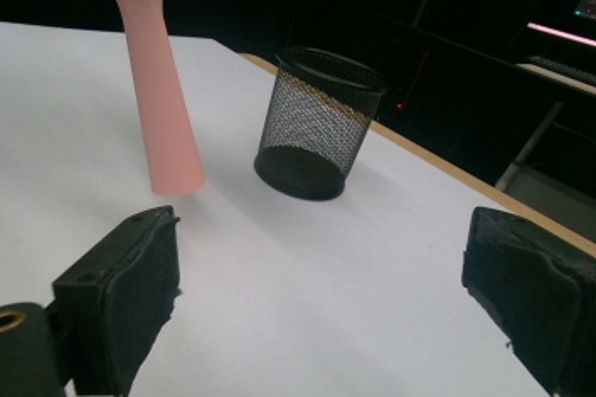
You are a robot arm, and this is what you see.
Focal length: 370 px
> how long the cup at <327, 91> in real life
Measure in cm. No need to be exact.
13 centimetres
> Give your best guess for how wide the cup at <327, 91> is. Measure in cm. No need to be exact.
8 centimetres
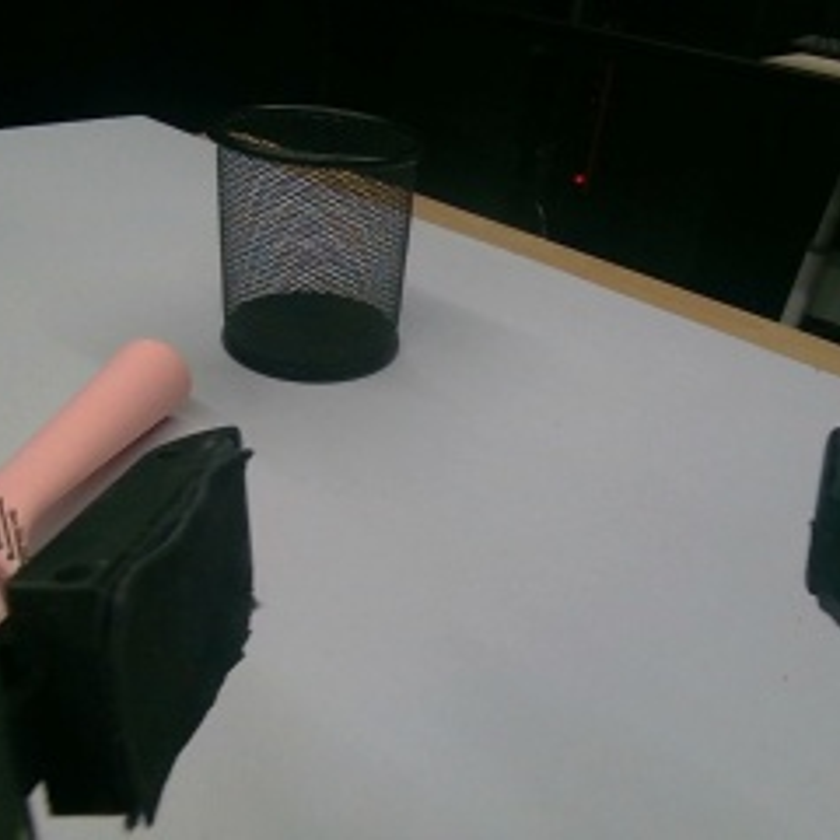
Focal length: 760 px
> Give your best guess for how wide the pink handle is. Measure in cm. No need to be exact.
2 centimetres
